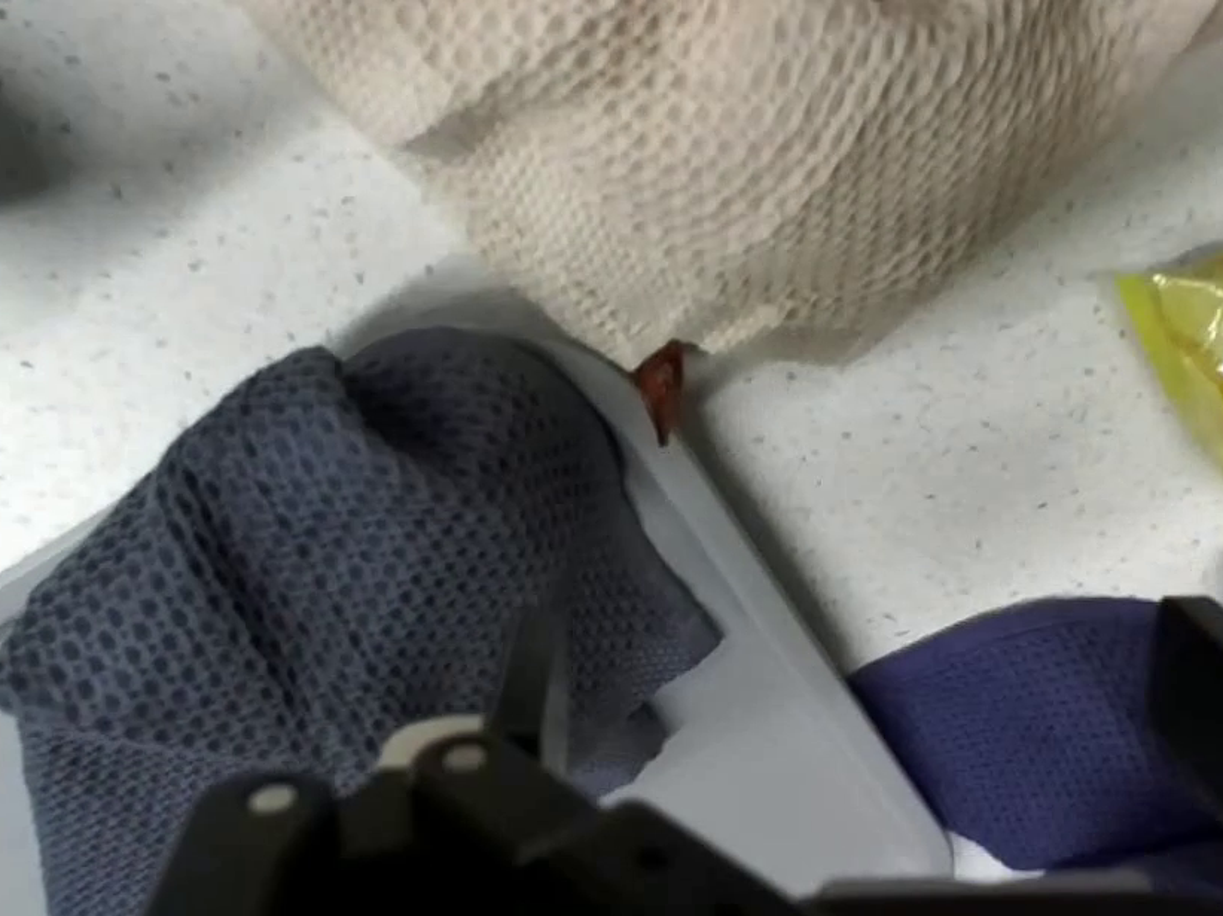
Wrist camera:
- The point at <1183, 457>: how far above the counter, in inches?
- 0.0in
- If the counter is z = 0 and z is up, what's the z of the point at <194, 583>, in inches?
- 2.8in
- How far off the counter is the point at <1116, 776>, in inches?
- 1.1in
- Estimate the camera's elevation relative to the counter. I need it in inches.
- 10.1in
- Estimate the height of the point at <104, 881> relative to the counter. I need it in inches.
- 0.6in
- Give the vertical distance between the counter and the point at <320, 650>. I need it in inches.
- 2.6in
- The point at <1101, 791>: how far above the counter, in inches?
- 1.2in
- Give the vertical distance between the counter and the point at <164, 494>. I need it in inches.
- 2.4in
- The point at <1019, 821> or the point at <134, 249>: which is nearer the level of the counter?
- The point at <134, 249>
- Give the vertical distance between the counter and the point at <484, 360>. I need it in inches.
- 1.5in
